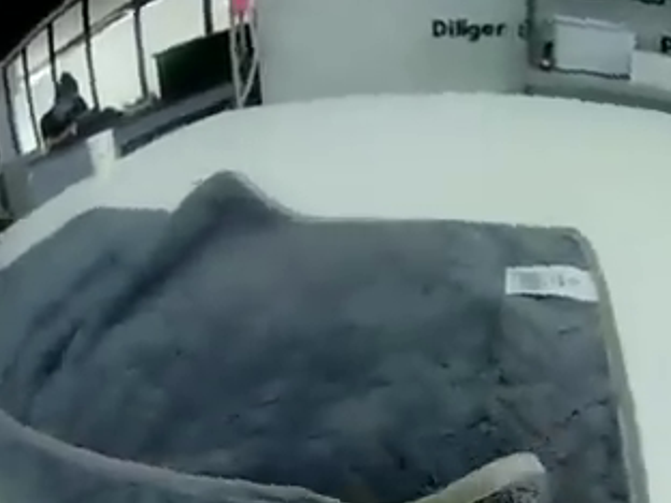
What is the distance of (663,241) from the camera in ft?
0.89

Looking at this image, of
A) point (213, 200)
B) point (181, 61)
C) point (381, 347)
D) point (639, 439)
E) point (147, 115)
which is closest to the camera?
point (639, 439)

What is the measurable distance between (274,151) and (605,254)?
0.51 metres

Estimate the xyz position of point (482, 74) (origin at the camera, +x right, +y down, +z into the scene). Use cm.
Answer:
(77.9, -106.8, 242.8)

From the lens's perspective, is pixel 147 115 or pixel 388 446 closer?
pixel 388 446

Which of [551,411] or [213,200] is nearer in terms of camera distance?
[551,411]

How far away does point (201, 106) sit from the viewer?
2.69 metres

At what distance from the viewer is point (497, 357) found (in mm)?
189

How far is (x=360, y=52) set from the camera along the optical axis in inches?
105.60

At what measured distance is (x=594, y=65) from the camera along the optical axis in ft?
5.91

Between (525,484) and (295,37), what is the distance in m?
3.06

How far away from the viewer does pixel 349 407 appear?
0.18 meters

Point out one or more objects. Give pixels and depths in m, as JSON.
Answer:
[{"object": "dark grey towel", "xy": [293, 366], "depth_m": 0.212}]

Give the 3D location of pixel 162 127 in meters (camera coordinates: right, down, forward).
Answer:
(-1.040, -0.743, 2.473)

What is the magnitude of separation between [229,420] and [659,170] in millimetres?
496

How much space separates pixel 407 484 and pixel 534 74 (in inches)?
83.88

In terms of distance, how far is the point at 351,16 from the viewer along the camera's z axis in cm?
259.1

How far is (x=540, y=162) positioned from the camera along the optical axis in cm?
46.0
